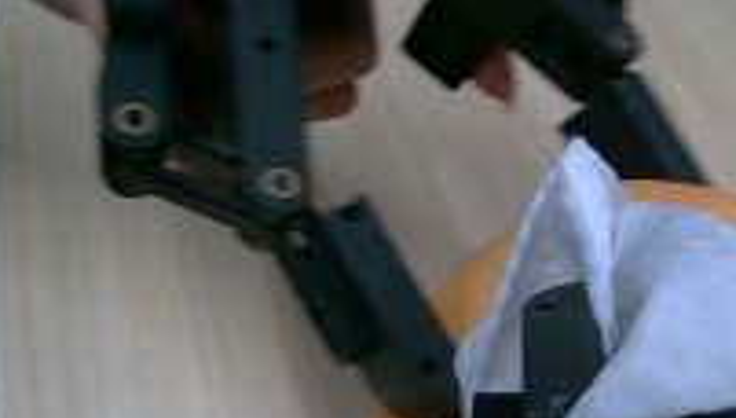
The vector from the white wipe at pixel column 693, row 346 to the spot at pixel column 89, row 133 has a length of 269mm.
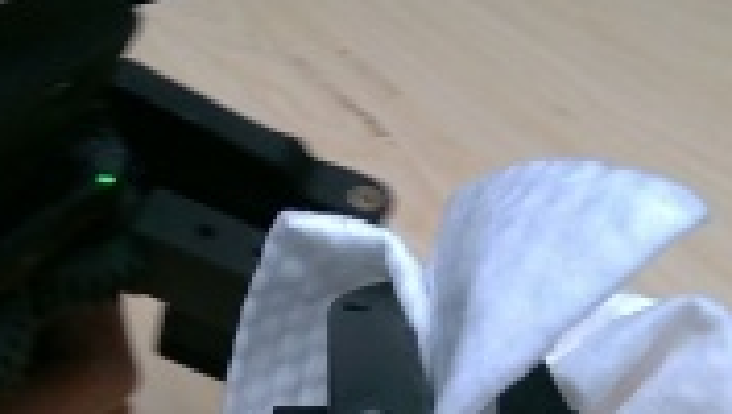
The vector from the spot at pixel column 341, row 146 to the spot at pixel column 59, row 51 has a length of 297mm.
